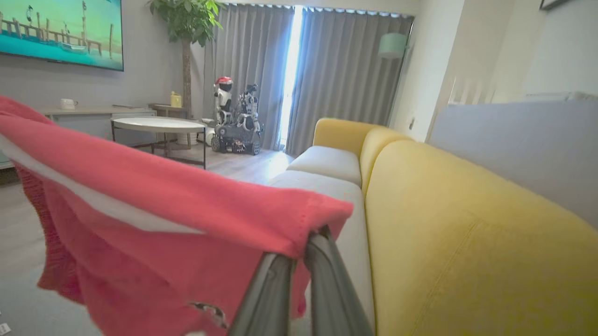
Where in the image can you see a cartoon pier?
[60, 32]
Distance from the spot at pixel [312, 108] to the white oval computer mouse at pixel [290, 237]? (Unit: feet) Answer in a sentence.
I'd need a view that shows the white oval computer mouse, and this one doesn't.
